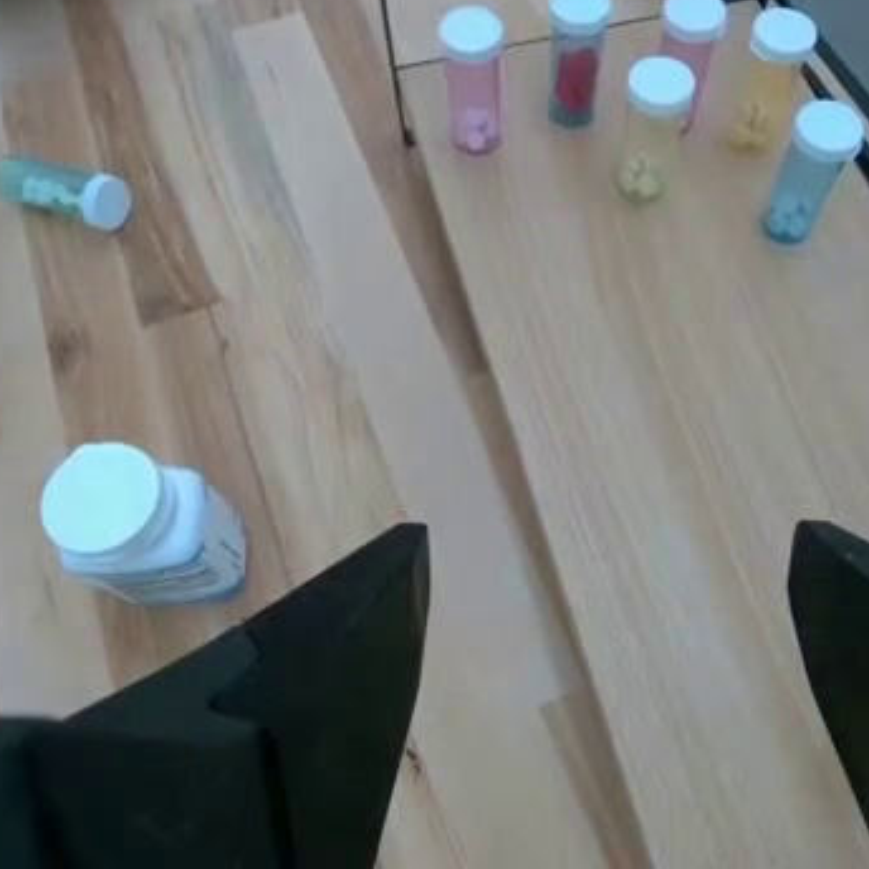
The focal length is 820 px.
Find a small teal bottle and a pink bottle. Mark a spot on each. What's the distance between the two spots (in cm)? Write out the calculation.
Small teal bottle: at (827, 127), depth: about 31.6 cm
Pink bottle: at (468, 31), depth: about 33.7 cm
Difference in the image plane: about 14.8 cm
Depth difference = 33.7 - 31.6 = 2.1 cm
Distance = sqrt(difference in the image plane^2 + depth difference^2) = sqrt(14.8^2 + 2.1^2) = 14.9 cm
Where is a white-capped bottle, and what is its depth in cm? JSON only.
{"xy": [142, 526], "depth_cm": 26.9}
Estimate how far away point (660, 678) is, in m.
0.290
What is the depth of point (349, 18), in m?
0.488
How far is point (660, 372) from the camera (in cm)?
34.0
